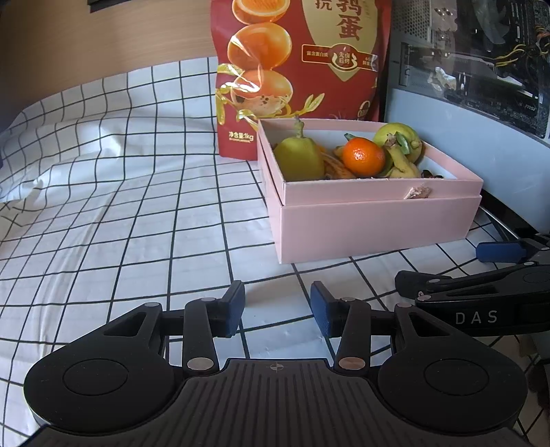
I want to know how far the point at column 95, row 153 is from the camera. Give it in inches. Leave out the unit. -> 12.2
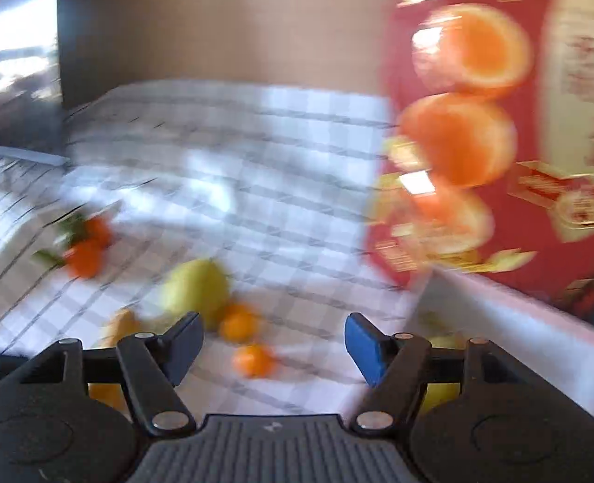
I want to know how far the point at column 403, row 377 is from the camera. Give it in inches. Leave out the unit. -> 3.0
